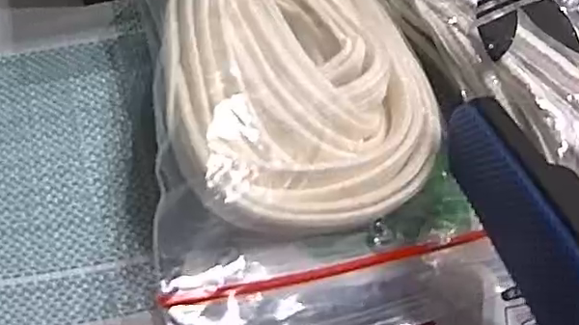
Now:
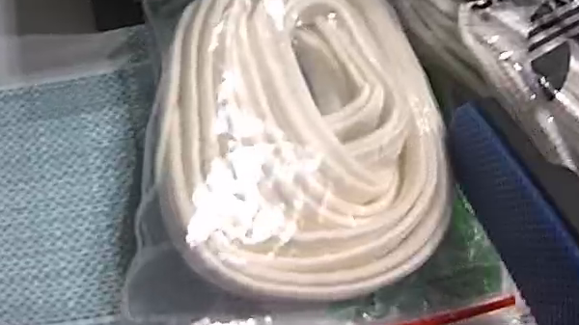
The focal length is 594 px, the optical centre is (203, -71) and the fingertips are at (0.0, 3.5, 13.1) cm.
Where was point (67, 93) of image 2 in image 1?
[56, 59]
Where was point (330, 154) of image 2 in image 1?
[326, 96]
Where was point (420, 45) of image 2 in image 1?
[387, 9]
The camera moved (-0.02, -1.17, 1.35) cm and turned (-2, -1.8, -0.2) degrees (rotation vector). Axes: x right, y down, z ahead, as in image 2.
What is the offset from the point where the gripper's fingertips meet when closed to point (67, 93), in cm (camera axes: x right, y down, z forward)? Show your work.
Same point in image 1: (56, 59)
Lens distortion: small
Without the rotation = (56, 59) rotated by (2, 1.8, 0.2) degrees = (76, 36)
Shift in y = 36 - 93 = -57 px
Pixels from centre = 36 - (-71) = 107 px
Depth = (focal length * move down - pixels from centre * move ahead) / shift = (594 * (-1.17) - 107 * 1.35) / (-57) = (-694.98 - 144.45) / (-57) = -839.43 / (-57) = 14.7 cm
Right of the camera ≈ -3.5 cm
Down from the camera ≈ 4.2 cm
From the fingertips = (right, down, depth) - fingertips = (-3.5, 4.2, 14.7) - (0.0, 3.5, 13.1) = (-3.5, 0.7, 1.6) cm
Between the fingers? maybe
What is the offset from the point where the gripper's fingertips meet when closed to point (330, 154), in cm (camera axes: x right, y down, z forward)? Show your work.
Same point in image 1: (326, 96)
Lens distortion: too large to triangulate
Estimated depth ≈ 9.7 cm
Right of the camera ≈ 2.2 cm
Down from the camera ≈ 3.9 cm
From the fingertips = (right, down, depth) - fingertips = (2.2, 3.9, 9.7) - (0.0, 3.5, 13.1) = (2.2, 0.4, -3.4) cm
Between the fingers? maybe
